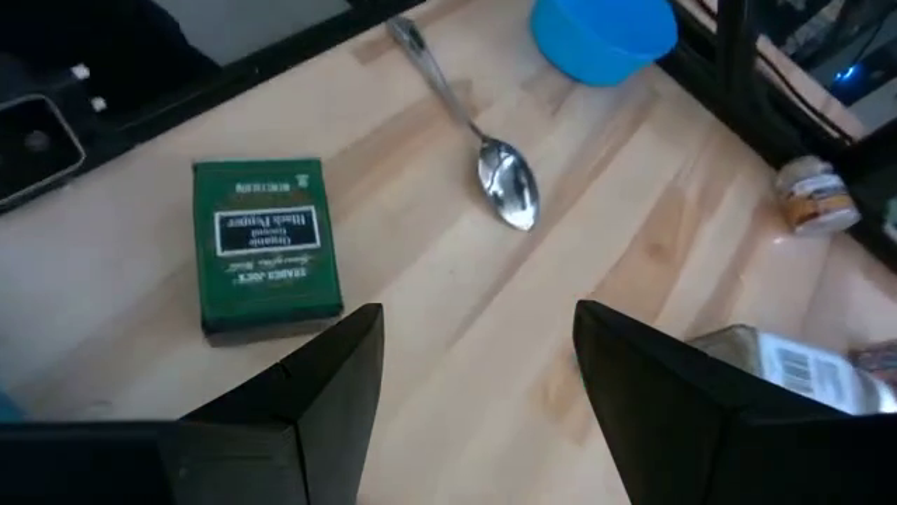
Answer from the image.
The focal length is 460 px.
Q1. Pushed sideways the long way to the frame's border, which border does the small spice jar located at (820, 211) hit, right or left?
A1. Left

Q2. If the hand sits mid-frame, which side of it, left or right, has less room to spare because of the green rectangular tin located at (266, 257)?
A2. Left

